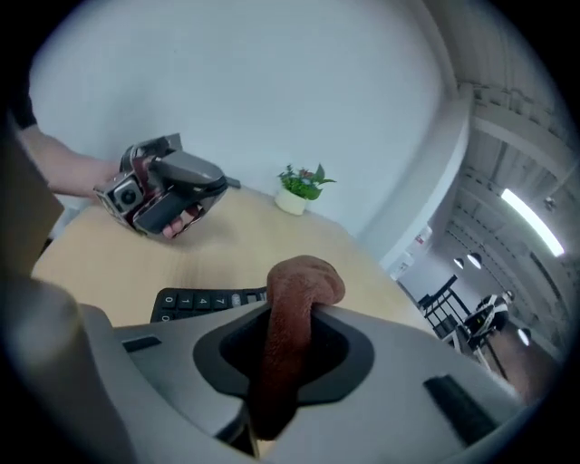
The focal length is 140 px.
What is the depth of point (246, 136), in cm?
45.1
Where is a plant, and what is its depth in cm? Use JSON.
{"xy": [303, 182], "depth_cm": 48.4}
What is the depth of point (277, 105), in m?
0.414
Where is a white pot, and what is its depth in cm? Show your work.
Position in the image: (288, 202)
Endpoints: (277, 195), (304, 210)
Size in the image = sqrt((304 - 277)^2 + (210 - 195)^2) = 31 px
Real size ≈ 12.5 cm
Distance from the camera = focal length * real size / size in the image = 140 * 12.5 / 31 = 56.5 cm
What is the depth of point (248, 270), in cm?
21.4
